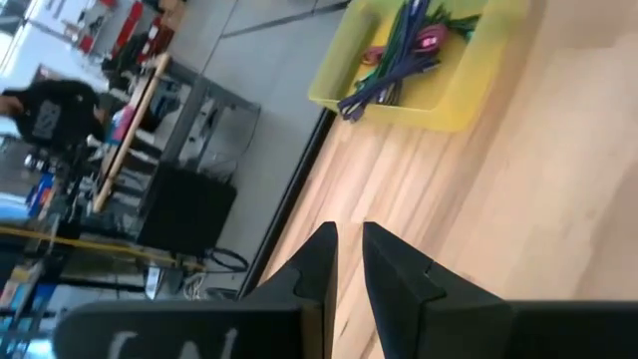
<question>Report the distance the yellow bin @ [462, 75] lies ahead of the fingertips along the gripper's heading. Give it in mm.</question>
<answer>Roughly 242 millimetres.</answer>
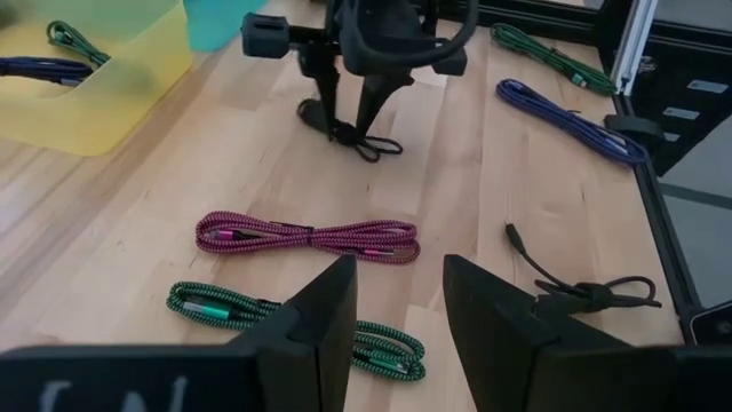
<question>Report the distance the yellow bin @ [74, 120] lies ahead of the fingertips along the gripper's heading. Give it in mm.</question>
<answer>Roughly 199 millimetres.</answer>
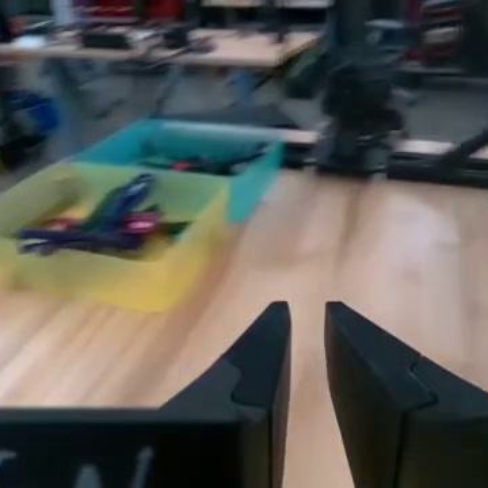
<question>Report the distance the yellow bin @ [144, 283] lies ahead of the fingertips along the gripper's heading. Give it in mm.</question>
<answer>Roughly 275 millimetres.</answer>
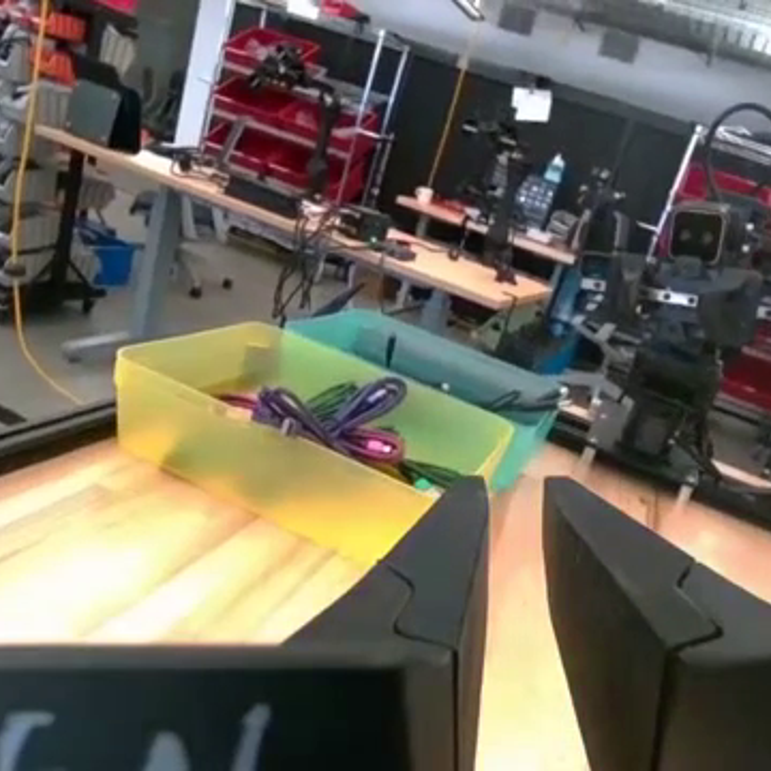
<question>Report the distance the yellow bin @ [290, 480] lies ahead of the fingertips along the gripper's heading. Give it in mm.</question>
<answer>Roughly 294 millimetres.</answer>
